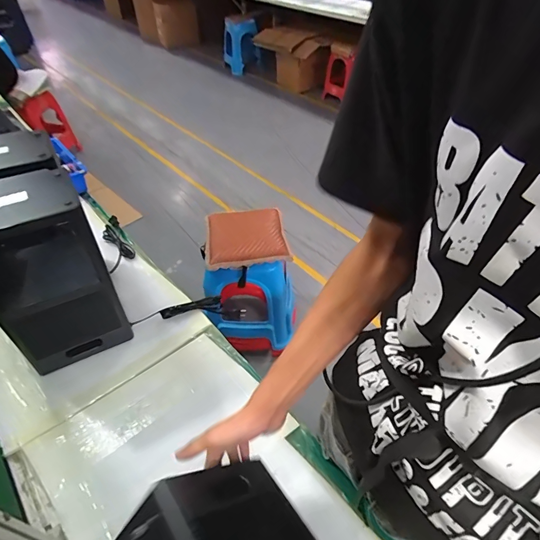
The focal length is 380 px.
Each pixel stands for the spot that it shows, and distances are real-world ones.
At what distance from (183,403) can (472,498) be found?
0.533 metres

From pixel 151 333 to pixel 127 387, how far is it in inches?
5.08

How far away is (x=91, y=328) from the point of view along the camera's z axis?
741 millimetres

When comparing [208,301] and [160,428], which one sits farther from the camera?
[208,301]

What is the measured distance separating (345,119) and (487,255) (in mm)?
171

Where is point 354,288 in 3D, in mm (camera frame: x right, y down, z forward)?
(97, 21, 433)

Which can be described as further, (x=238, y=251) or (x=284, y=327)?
(x=284, y=327)

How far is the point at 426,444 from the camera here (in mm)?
330

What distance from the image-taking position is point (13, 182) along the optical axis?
2.019 feet

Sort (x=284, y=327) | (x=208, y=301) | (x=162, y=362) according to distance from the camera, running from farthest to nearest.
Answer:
(x=284, y=327), (x=208, y=301), (x=162, y=362)

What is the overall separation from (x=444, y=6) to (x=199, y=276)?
171.4 cm

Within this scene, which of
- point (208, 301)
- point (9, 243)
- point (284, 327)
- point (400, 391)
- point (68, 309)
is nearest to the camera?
point (400, 391)

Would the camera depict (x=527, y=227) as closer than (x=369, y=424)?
Yes

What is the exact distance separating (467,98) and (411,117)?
48 millimetres

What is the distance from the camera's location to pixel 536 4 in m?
0.176

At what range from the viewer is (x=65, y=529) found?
574 millimetres

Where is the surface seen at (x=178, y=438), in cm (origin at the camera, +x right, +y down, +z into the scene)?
(-16.8, 30.9, 69.1)

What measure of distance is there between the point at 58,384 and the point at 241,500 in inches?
18.96

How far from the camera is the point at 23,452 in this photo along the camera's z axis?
64.9 centimetres

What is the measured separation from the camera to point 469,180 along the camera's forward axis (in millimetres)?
229

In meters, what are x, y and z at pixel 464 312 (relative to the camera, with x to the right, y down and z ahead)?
(0.137, 0.030, 0.263)

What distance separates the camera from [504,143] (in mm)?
205

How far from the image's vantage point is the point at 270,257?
130.1cm
